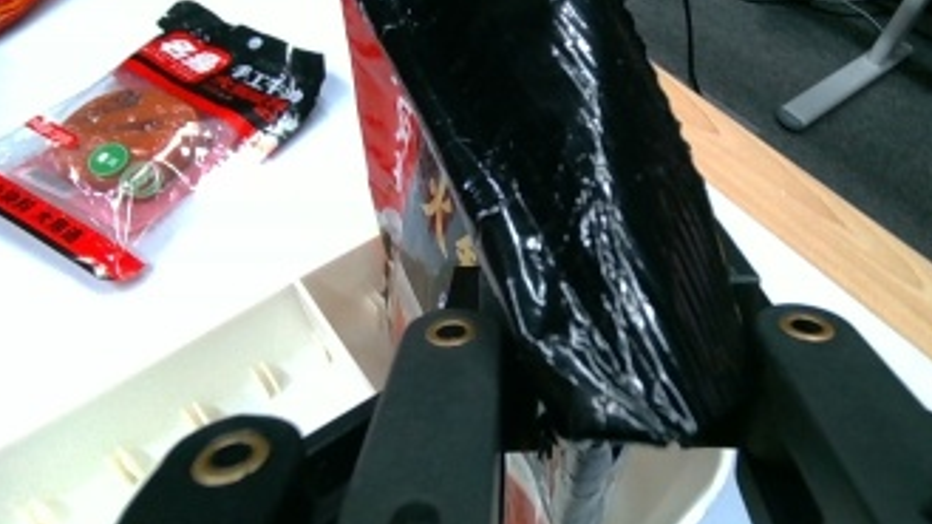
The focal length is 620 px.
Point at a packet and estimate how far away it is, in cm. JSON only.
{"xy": [205, 97], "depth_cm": 31.8}
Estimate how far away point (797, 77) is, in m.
1.502
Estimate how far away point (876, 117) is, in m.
1.434
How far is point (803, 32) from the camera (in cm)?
162.2
